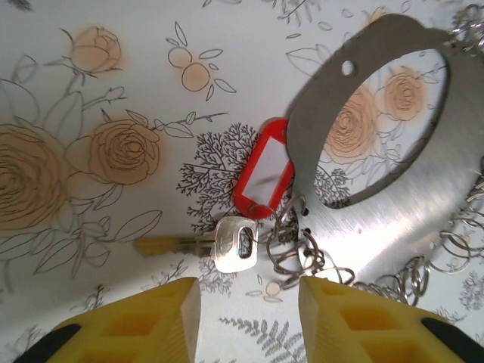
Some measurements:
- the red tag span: 1.6 inches
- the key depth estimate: 5.2 inches
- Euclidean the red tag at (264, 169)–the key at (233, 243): 1.4 inches
